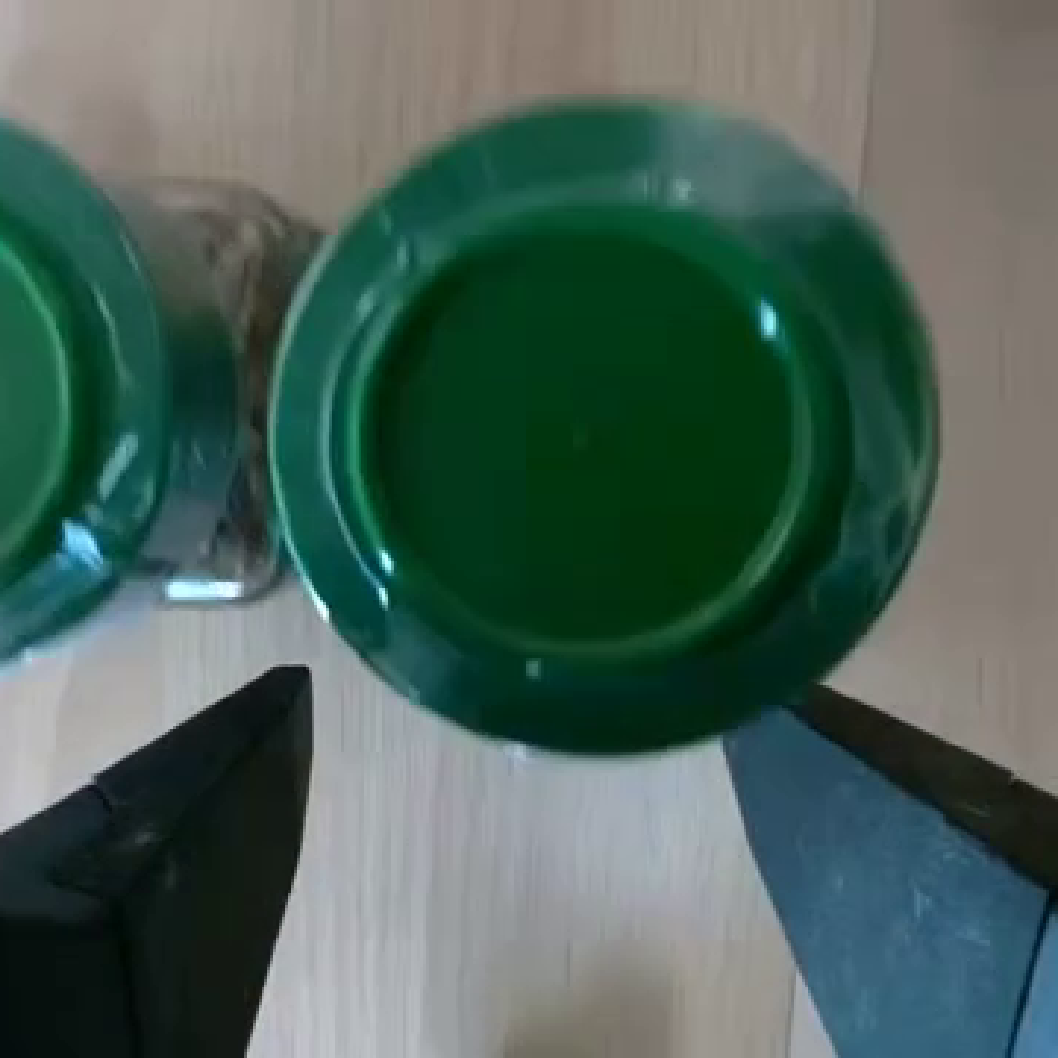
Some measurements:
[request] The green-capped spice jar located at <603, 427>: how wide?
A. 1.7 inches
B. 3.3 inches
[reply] A. 1.7 inches
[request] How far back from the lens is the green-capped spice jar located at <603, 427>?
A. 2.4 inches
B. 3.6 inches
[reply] A. 2.4 inches
